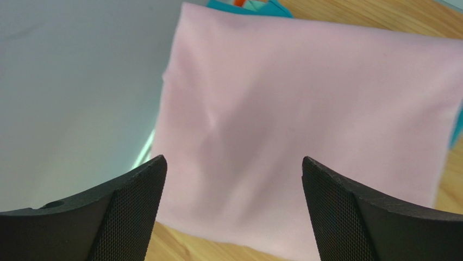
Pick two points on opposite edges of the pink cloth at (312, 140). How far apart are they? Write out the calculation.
Actual size: about 28.2 cm
Edges: (158, 119), (444, 159)
Size in pixels = sqrt((444 - 158)^2 + (159 - 119)^2) = 289 px
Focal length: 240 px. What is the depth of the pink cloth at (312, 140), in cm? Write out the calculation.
Depth = focal length * actual size / size in pixels = 240 * 28.2 / 289 = 23.4 cm
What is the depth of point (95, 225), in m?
0.074
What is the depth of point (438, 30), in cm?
26.0
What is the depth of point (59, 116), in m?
0.252
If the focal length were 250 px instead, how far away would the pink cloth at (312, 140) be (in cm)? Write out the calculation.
Depth = focal length * actual size / size in pixels = 250 * 28.2 / 289 = 24.4 cm
